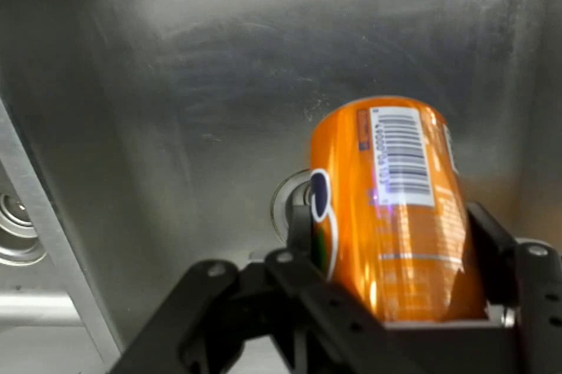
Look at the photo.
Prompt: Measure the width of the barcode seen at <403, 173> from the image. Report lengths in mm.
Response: ~18 mm

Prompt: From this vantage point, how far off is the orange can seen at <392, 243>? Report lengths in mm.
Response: ~130 mm

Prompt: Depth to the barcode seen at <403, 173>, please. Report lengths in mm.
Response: ~141 mm

